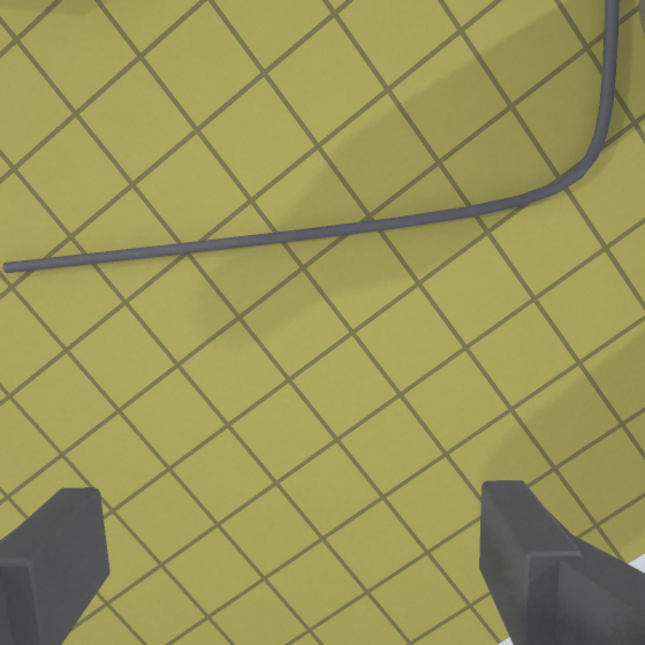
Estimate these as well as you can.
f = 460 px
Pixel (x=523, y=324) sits 8.3 inches from the camera.
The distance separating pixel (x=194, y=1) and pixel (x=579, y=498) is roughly 11.2 inches.
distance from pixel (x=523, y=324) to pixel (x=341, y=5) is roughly 6.2 inches
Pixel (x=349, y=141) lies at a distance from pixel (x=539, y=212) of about 3.5 inches.
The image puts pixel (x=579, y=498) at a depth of 8.8 inches.
